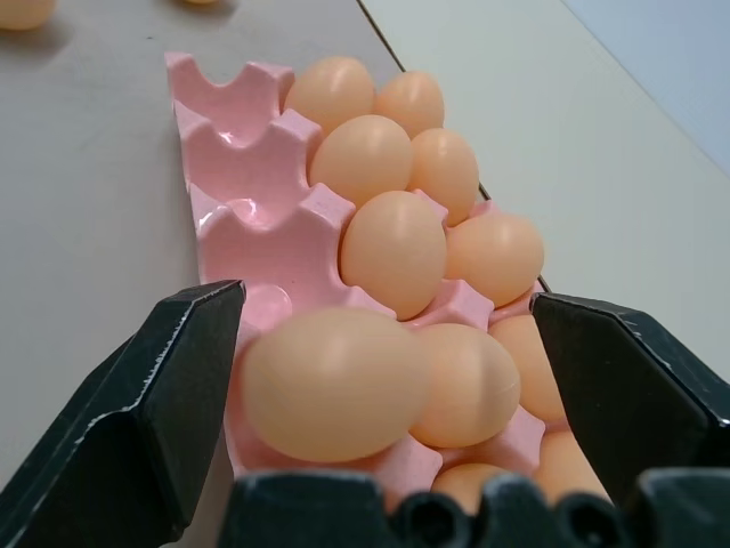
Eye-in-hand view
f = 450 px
1. Hey, how wide's the egg at (394, 242)?
1.5 inches
2. How far into the scene is the egg at (394, 242), counting from the camera?
6.0 inches
